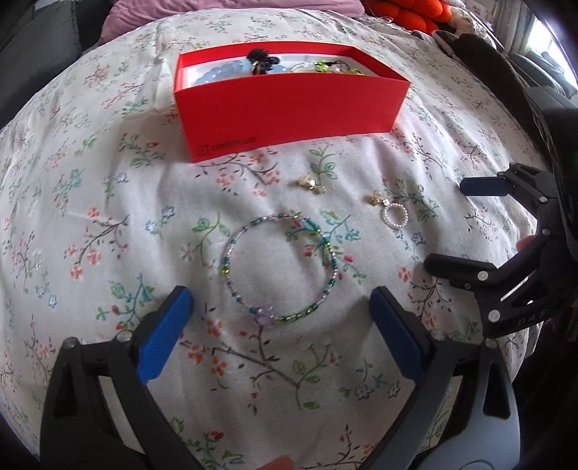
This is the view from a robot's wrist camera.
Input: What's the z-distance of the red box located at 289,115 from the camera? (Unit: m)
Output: roughly 0.137 m
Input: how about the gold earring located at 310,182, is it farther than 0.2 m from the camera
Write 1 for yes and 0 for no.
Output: 0
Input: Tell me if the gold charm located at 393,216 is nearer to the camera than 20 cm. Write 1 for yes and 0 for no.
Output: 1
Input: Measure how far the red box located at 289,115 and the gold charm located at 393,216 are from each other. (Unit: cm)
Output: roughly 9.9 cm
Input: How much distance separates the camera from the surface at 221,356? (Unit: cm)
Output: roughly 9.1 cm
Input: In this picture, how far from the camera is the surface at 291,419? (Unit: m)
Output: roughly 0.078 m
